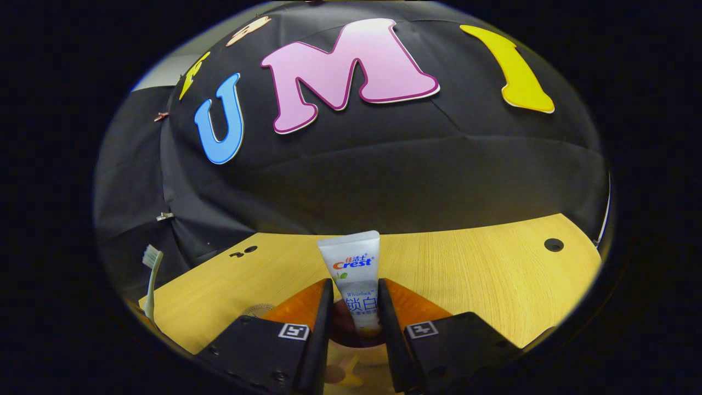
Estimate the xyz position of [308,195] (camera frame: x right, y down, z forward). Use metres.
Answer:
(-0.111, -0.021, 0.446)

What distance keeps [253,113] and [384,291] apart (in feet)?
1.619

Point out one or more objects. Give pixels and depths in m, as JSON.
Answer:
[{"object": "toothpaste", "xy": [355, 274], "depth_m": 0.109}]

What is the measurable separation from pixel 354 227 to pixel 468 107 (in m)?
0.423

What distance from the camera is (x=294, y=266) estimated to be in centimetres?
38.5

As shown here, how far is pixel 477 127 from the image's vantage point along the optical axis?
24.1 centimetres

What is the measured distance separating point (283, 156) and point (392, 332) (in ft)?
1.416

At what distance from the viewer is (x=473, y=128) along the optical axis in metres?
0.246

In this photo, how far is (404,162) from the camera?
0.328m

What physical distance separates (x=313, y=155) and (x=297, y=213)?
21.6cm

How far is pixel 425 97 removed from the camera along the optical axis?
0.816 feet

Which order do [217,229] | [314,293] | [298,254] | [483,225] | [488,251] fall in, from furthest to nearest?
[217,229] > [298,254] > [483,225] > [488,251] > [314,293]

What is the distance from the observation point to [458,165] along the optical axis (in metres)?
0.294

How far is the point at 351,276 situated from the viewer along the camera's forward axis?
11.0cm

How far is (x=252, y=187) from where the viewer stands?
498 millimetres

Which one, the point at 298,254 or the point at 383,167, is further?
the point at 298,254

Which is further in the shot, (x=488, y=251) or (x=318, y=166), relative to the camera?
(x=318, y=166)

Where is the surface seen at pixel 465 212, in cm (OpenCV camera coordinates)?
(25.9, 2.6, 33.8)
